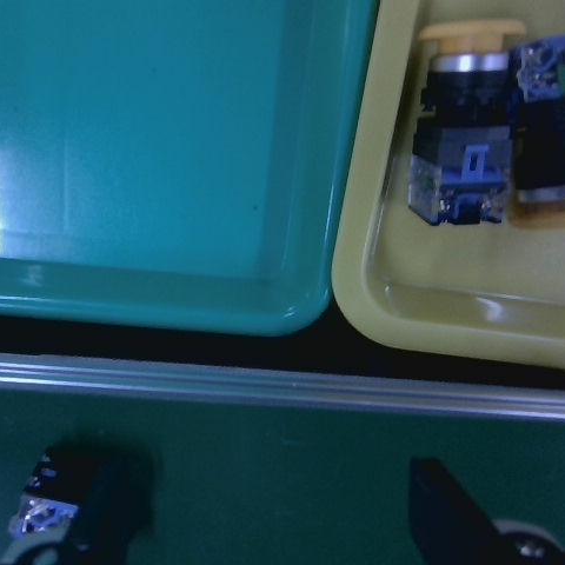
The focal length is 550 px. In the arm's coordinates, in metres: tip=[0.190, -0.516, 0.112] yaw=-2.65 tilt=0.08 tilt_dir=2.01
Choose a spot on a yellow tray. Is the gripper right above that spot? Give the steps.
Yellow tray: at (489, 291)
Where the gripper would land: (258, 412)
Error right in the picture ≈ 0.116 m
Error up in the picture ≈ 0.030 m
Picture right, in the arm's axes = (cos(yaw), sin(yaw)) = (cos(-2.65), sin(-2.65)) = (-0.882, -0.472)
Picture up, in the arm's axes = (-sin(yaw), cos(yaw)) = (0.472, -0.882)
Move = error right × picture right + error up × picture up = 0.116 × (-0.882, -0.472) + 0.030 × (0.472, -0.882) = (-0.088, -0.081) m
Goal = tip + move = (0.190, -0.516) + (-0.088, -0.081) = (0.102, -0.597) m
Length of the move = √((-0.088)² + (-0.081)²) = 0.120 m
Lined up (within 0.02 m)? 0.120 ≥ 0.02, so no
